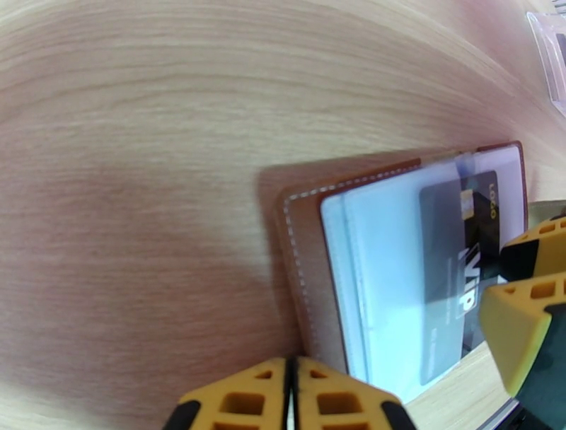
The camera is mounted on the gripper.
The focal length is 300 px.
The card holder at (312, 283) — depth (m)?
In this image, the depth of the card holder at (312, 283) is roughly 0.084 m.

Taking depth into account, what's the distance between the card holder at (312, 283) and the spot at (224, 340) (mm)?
The spot at (224, 340) lies at a distance from the card holder at (312, 283) of about 32 mm.

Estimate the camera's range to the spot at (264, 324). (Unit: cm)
The spot at (264, 324) appears at a camera distance of 8.8 cm.

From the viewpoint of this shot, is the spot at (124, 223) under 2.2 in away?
no

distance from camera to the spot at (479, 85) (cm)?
The z-distance from the camera to the spot at (479, 85) is 11.6 cm.

